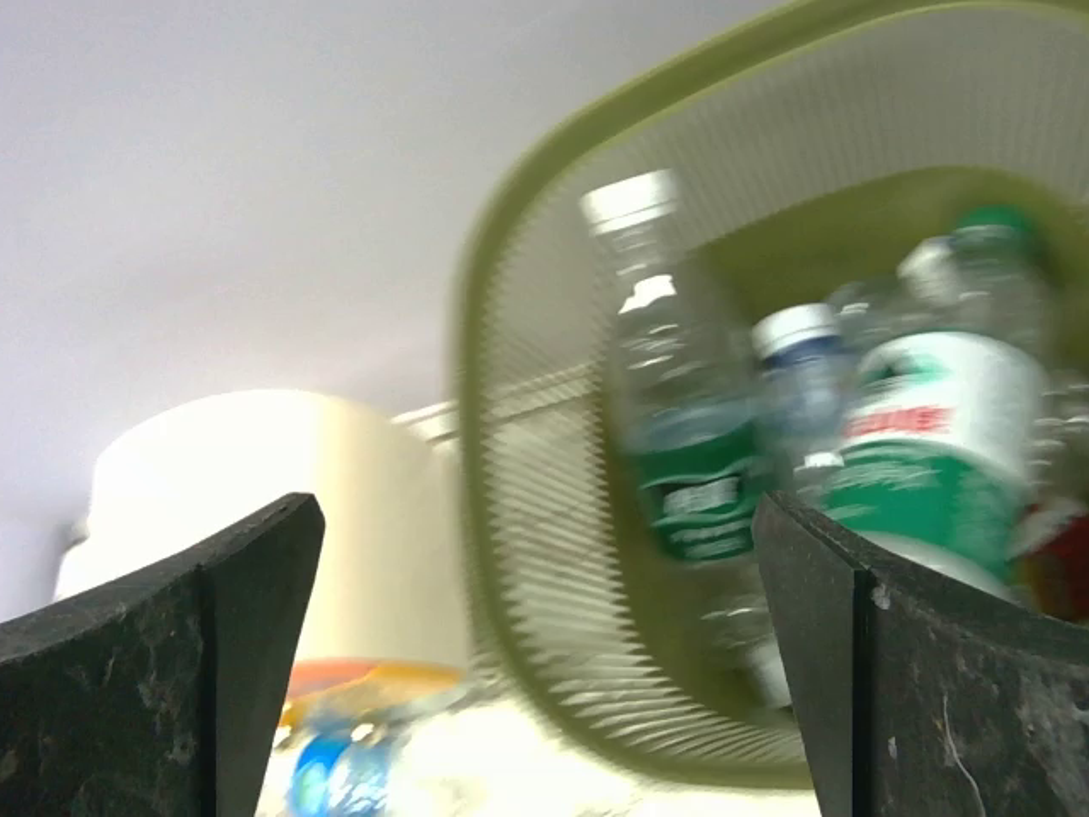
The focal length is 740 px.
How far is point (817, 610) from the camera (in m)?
0.113
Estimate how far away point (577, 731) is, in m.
0.216
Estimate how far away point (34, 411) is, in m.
0.636
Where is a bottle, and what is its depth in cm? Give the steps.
Position in the image: (684, 375)
Edge pixels: (626, 455), (759, 431)
Size in pixels = sqrt((759 - 626)^2 + (455 - 431)^2) = 135 px
Actual size: about 5.8 cm
Depth = focal length * actual size / size in pixels = 740 * 5.8 / 135 = 31.8 cm
